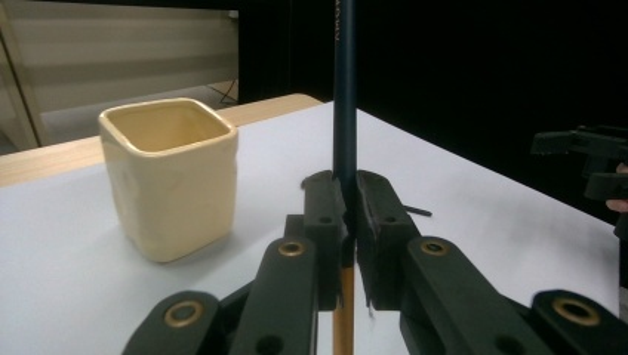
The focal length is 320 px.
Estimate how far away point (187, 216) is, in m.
0.24
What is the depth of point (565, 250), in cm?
37.9
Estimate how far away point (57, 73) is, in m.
1.19
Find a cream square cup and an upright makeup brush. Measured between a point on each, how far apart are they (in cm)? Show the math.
Cream square cup: at (171, 178), depth ≈ 21.6 cm
Upright makeup brush: at (342, 89), depth ≈ 9.1 cm
Difference in the image plane ≈ 10.8 cm
Depth difference = 21.6 − 9.1 = 12.5 cm
Total distance = √(difference in the image plane² + depth difference²) = √(10.8² + 12.5²) = 16.5 cm
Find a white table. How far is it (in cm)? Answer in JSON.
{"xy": [474, 215], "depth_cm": 41.0}
